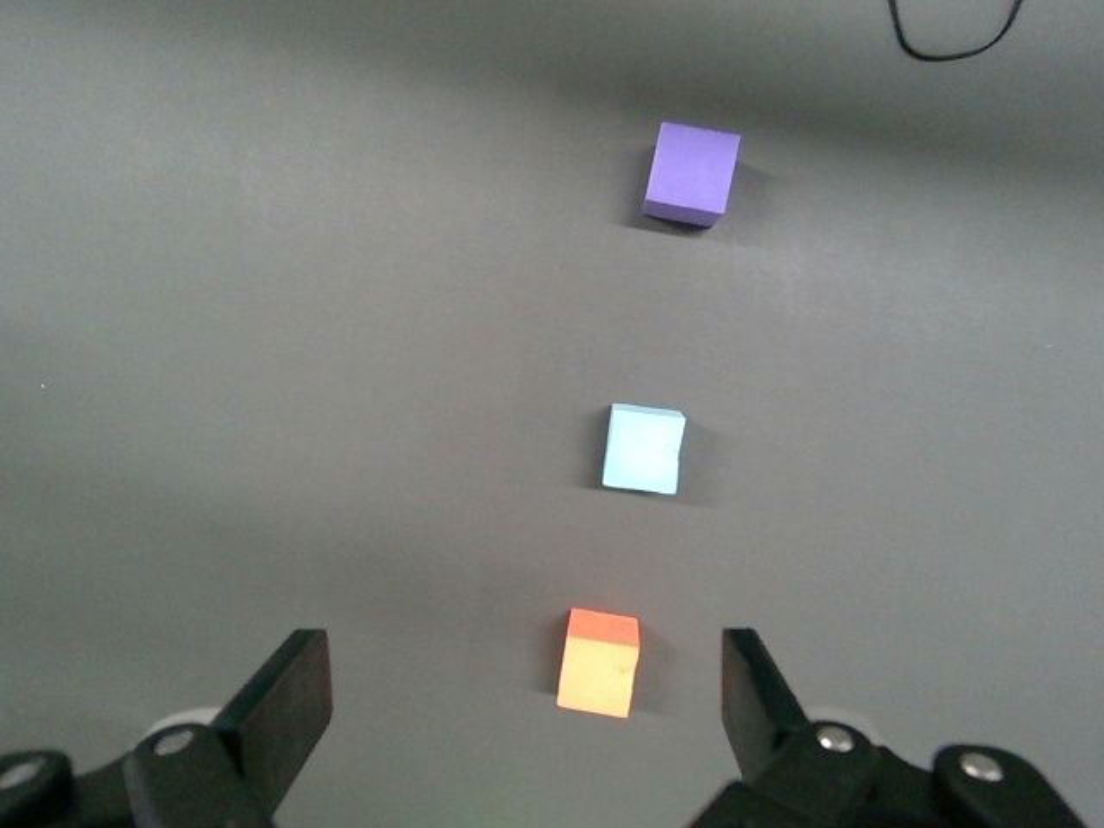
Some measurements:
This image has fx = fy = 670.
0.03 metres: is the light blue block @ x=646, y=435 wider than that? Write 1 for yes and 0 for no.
1

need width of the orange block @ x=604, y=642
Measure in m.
0.058 metres

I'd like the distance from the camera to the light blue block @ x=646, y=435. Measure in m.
0.548 metres

